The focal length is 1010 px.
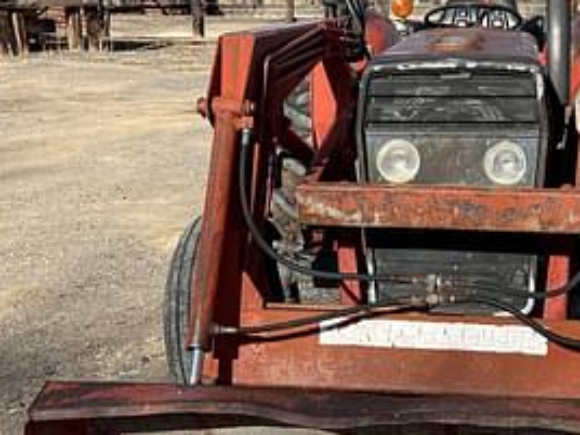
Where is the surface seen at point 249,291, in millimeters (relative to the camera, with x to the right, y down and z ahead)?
(-123, 232, 3209)

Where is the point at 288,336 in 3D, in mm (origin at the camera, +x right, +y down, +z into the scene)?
(-2, 367, 3120)

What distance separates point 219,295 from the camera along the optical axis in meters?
3.10

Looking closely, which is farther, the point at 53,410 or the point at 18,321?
the point at 18,321

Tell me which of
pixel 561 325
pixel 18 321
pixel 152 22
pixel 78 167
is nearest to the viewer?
pixel 561 325

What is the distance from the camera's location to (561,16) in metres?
3.61

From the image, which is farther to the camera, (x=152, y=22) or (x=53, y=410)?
(x=152, y=22)

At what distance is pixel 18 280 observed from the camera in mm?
6049

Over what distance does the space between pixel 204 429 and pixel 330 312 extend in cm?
61

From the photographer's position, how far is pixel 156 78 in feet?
57.0

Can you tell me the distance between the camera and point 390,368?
303 cm

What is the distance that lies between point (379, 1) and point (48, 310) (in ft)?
18.3

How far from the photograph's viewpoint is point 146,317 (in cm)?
524

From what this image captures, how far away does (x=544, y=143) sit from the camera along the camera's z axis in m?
3.33

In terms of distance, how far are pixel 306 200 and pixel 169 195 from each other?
517cm

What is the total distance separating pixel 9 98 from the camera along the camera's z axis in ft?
49.3

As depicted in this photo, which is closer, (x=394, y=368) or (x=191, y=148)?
(x=394, y=368)

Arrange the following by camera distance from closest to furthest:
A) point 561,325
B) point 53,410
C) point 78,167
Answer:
point 53,410
point 561,325
point 78,167

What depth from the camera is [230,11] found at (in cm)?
3597

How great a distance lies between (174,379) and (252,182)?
38.0 inches

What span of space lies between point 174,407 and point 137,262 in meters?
3.91

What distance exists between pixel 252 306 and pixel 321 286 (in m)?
1.15

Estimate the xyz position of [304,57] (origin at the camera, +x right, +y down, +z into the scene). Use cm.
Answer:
(6, -62, 404)
